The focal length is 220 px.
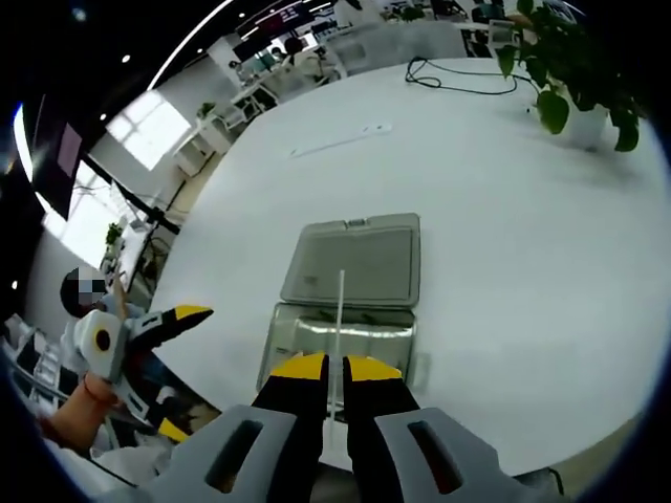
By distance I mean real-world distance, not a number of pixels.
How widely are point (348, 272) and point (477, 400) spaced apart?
208 mm

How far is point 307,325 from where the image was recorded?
27.7 cm

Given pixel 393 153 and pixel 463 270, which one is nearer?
pixel 463 270

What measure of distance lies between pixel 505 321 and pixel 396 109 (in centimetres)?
51.1

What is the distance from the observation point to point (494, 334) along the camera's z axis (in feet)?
0.578

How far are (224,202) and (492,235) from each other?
64.1 cm

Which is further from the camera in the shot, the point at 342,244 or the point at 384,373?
the point at 342,244

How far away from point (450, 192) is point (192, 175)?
16.994 feet

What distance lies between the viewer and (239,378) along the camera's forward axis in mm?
280

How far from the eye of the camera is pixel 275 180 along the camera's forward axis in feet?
1.633

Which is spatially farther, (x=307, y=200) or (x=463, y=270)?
(x=307, y=200)

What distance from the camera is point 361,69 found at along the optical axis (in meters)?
1.208

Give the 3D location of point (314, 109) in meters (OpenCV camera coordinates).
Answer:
(-0.079, -0.525, 0.664)

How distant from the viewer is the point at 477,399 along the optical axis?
152 mm

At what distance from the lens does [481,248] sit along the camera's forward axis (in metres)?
0.224

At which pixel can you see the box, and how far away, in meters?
(346, 262), 0.271 meters

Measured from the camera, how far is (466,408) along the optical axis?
0.154m

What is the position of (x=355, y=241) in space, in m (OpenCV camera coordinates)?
(0.025, -0.019, 0.282)

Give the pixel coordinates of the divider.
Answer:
(340, 313)
